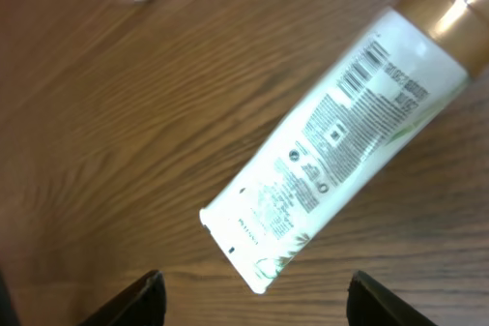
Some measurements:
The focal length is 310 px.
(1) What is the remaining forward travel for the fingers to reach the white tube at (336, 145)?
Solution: 0.078 metres
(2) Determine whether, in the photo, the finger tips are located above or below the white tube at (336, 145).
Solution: below
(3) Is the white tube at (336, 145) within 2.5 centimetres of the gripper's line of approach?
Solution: nope
